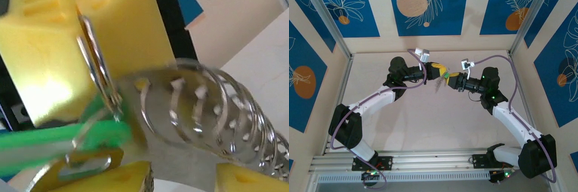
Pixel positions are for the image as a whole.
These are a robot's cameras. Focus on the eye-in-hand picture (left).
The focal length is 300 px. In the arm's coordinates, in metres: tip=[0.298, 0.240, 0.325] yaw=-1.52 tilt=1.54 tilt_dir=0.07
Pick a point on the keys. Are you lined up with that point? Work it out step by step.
Keys: pixel (11, 154)
Going straight down, the gripper lands at: (183, 175)
Error right in the picture ≈ -0.015 m
Error up in the picture ≈ -0.019 m (measured in the arm's xy plane; from this camera angle, the point appears above the landing spot)
Picture right, in the arm's axes = (cos(yaw), sin(yaw)) = (cos(-1.52), sin(-1.52)) = (0.051, -0.999)
Picture up, in the arm's axes = (-sin(yaw), cos(yaw)) = (0.999, 0.051)
Move = error right × picture right + error up × picture up = -0.015 × (0.051, -0.999) + (-0.019) × (0.999, 0.051) = (-0.020, 0.014) m
New position = tip + move = (0.298, 0.240) + (-0.020, 0.014) = (0.278, 0.254) m
Length of the move = √((-0.020)² + 0.014²) = 0.024 m
Lined up (within 0.02 m)? 0.024 ≥ 0.02, so no
